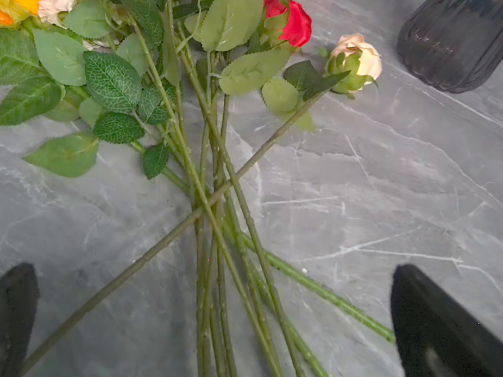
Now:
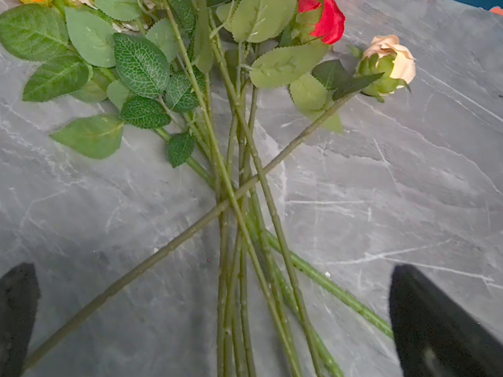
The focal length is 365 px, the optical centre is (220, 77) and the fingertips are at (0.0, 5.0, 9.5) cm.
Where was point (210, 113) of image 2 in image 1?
[182, 123]
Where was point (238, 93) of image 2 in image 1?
[208, 101]
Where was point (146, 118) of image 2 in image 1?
[119, 133]
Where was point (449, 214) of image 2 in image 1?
[419, 201]
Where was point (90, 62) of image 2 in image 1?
[62, 82]
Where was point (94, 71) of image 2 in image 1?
[66, 90]
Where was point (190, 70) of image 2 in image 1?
[160, 83]
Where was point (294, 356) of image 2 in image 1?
[273, 352]
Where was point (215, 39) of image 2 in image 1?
[185, 50]
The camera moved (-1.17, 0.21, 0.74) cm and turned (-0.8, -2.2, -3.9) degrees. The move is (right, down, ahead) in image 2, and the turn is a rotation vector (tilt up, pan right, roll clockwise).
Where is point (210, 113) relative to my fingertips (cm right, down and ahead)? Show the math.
Same point in image 1: (182, 123)
Lens distortion: small
Without the rotation = (182, 123) rotated by (0.8, 2.2, 3.9) degrees = (193, 115)
Shift in x = 193 - 210 = -17 px
Pixels from centre = 193 - 220 = -27 px
Depth = (focal length · move right - pixels from centre · move ahead) / shift = (365 · (-1.17) - (-27) · 0.74) / (-17) = (-427.05 - (-19.98)) / (-17) = -407.07 / (-17) = 23.9 cm
Right of the camera ≈ -0.6 cm
Down from the camera ≈ 2.2 cm
From the fingertips = (right, down, depth) - fingertips = (-0.6, 2.2, 23.9) - (0.0, 5.0, 9.5) = (-0.6, -2.8, 14.4) cm
Between the fingers? no
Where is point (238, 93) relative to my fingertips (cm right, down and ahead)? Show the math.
Same point in image 1: (208, 101)
Lens distortion: small
Without the rotation = (208, 101) rotated by (0.8, 2.2, 3.9) degrees = (221, 95)
Shift in x = 221 - 238 = -17 px
Pixels from centre = 221 - 220 = 1 px
Depth = (focal length · move right - pixels from centre · move ahead) / shift = (365 · (-1.17) - 1 · 0.74) / (-17) = (-427.05 - 0.74) / (-17) = -427.79 / (-17) = 25.2 cm
Right of the camera = (x - centre x) · depth / focal length = (238 - 220) · 25.2 / 365 = 1.2 cm
Down from the camera = (y - centre y) · depth / focal length = (93 - 77) · 25.2 / 365 = 1.1 cm
From the fingertips = (right, down, depth) - fingertips = (1.2, 1.1, 25.2) - (0.0, 5.0, 9.5) = (1.2, -3.9, 15.7) cm
Between the fingers? no
